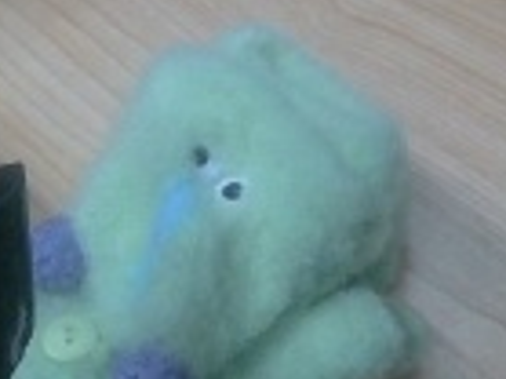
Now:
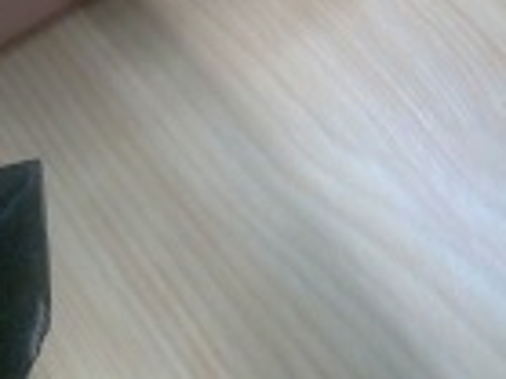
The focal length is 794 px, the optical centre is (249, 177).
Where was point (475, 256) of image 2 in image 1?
hidden
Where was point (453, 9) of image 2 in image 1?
out of view
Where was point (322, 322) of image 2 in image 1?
hidden
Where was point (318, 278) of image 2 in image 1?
hidden
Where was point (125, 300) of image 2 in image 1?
out of view
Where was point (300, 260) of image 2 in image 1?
hidden
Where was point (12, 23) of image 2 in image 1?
out of view
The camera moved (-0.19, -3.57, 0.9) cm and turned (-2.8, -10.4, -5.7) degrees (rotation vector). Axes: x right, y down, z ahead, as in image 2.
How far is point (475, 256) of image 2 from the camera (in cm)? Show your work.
Match in image 1: hidden, so can't triangulate
Depth ≈ 20.6 cm
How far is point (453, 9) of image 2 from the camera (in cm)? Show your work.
Match in image 1: out of view, so can't triangulate
Depth ≈ 25.2 cm
